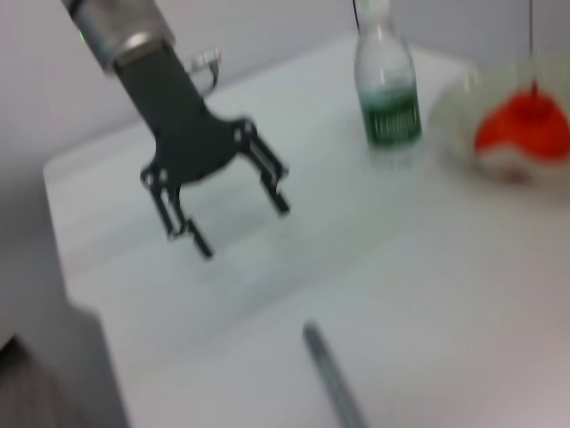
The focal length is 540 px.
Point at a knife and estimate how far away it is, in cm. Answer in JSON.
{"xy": [334, 384], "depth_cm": 37.8}
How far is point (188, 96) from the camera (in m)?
0.410
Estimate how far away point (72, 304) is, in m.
0.544
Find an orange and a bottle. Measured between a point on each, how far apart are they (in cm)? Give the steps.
Orange: at (521, 134), depth ≈ 49.5 cm
Bottle: at (385, 85), depth ≈ 52.8 cm
Offset across the image ≈ 12.9 cm
Depth offset = 52.8 - 49.5 = 3.3 cm
Straight-line distance = √(offset across the image² + depth offset²) = √(12.9² + 3.3²) = 13.3 cm
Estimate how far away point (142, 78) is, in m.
0.403
